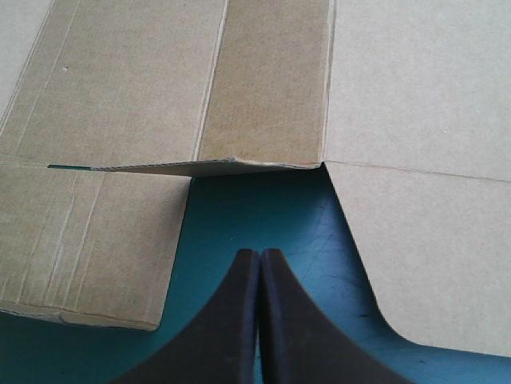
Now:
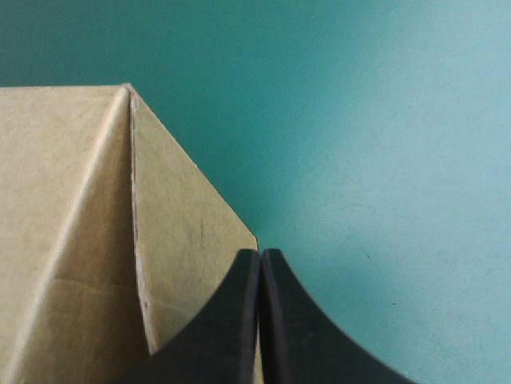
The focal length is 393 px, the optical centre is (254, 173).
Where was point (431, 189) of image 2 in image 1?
out of view
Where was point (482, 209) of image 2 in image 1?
out of view
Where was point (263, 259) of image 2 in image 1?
on the gripper
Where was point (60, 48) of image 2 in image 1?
out of view
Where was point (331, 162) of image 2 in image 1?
out of view
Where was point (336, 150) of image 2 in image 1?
out of view
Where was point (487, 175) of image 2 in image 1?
out of view
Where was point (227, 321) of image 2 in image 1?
on the gripper
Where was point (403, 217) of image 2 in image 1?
out of view
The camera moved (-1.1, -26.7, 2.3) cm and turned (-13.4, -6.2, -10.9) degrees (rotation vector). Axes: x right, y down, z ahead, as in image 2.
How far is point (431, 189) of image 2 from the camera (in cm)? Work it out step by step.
Same point in image 1: out of view, so can't triangulate
Depth by eye: about 26.4 cm
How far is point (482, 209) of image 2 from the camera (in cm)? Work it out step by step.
Same point in image 1: out of view, so can't triangulate
Depth by eye: about 25.5 cm
